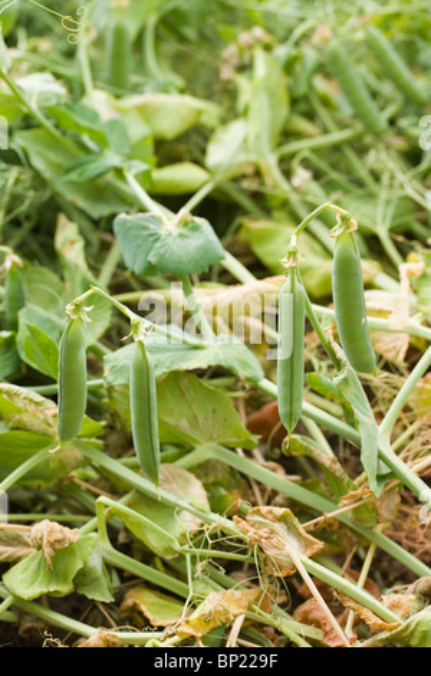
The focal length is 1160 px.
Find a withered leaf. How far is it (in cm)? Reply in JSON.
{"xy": [277, 538], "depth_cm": 54.1}
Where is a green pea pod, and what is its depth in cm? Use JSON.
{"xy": [290, 350], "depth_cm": 50.5}
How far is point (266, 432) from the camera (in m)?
0.658
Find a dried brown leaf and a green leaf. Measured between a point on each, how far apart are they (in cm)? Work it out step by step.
Dried brown leaf: at (219, 611), depth ≈ 53.0 cm
Green leaf: at (186, 358), depth ≈ 58.0 cm
Difference in the image plane ≈ 11.6 cm
Depth difference = 58.0 − 53.0 = 5.0 cm
Straight-line distance = √(difference in the image plane² + depth difference²) = √(11.6² + 5.0²) = 12.6 cm
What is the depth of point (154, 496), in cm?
57.7
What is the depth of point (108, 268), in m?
0.739
